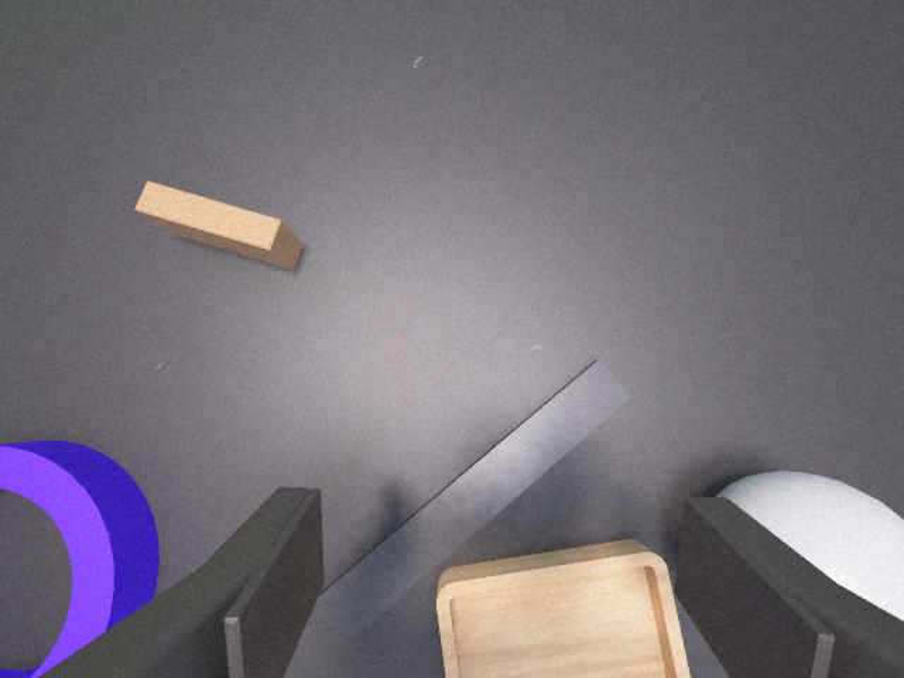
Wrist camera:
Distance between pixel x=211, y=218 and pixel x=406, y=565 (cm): 16.2
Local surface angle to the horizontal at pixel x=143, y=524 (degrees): 90
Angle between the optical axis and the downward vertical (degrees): 9
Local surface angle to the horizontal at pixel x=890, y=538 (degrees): 36
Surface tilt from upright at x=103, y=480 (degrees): 0
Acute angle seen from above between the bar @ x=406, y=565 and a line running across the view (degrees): 39
